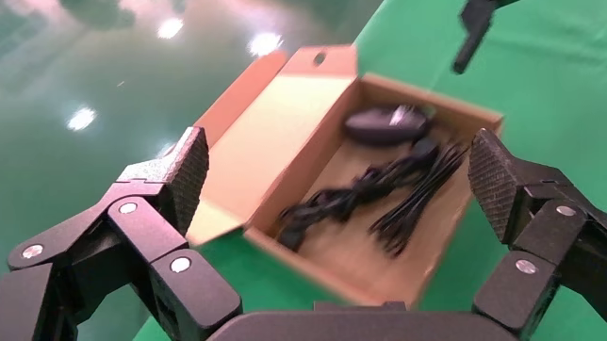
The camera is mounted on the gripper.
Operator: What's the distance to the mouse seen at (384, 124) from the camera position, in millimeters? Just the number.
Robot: 492
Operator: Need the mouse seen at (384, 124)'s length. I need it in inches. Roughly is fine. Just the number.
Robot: 4
